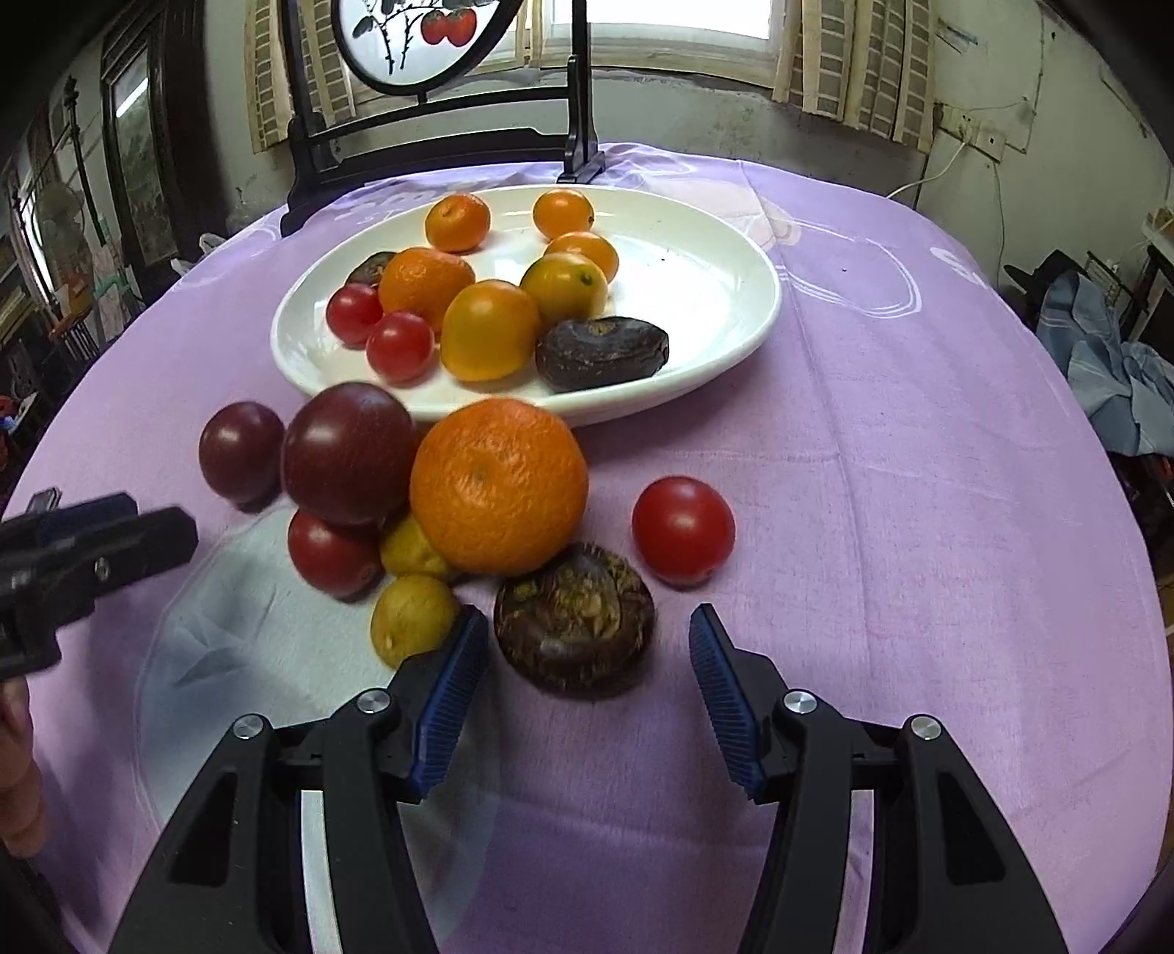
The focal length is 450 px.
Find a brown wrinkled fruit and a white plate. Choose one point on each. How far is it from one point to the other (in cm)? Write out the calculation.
Brown wrinkled fruit: at (574, 618), depth ≈ 10.4 cm
White plate: at (705, 294), depth ≈ 21.6 cm
Gap in the image plane ≈ 15.1 cm
Depth gap = 21.6 - 10.4 = 11.2 cm
Straight-line distance = √(gap in the image plane² + depth gap²) = √(15.1² + 11.2²) = 18.8 cm
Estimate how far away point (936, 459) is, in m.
0.15
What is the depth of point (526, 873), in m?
0.08
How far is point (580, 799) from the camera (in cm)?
9.6
